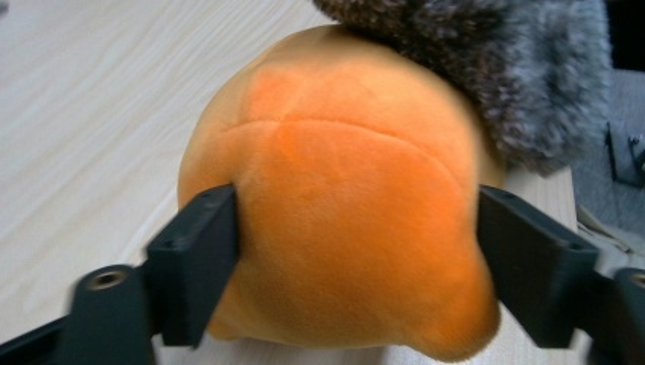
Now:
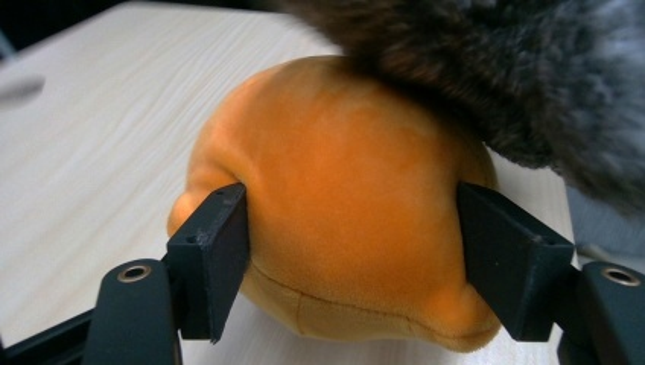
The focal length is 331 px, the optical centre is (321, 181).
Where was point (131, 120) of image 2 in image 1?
[115, 57]
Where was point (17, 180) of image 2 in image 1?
out of view
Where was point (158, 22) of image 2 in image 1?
out of view
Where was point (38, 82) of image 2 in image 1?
[0, 3]
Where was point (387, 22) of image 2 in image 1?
moved
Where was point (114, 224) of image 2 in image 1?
[100, 167]
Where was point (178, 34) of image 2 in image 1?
out of view
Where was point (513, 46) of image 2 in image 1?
moved
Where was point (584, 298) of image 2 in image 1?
on the gripper
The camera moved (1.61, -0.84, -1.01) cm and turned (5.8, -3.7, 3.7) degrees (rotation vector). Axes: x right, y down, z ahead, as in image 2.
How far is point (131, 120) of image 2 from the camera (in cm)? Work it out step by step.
In image 1: (115, 57)
Lens distortion: small
Without the rotation = (115, 57) rotated by (-5.8, 3.7, -3.7) degrees = (143, 110)
Disparity in x = 143 - 131 = 12 px
Pixels from centre = 143 - 321 = -178 px
Depth = (focal length * move right - pixels from centre * move ahead) / disparity = (331 * 1.61 - (-178) * (-1.01)) / 12 = (532.91 - 179.78) / 12 = 353.13 / 12 = 29.4 cm
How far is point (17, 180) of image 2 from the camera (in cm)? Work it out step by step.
In image 1: out of view, so can't triangulate
Depth by eye: about 25.3 cm
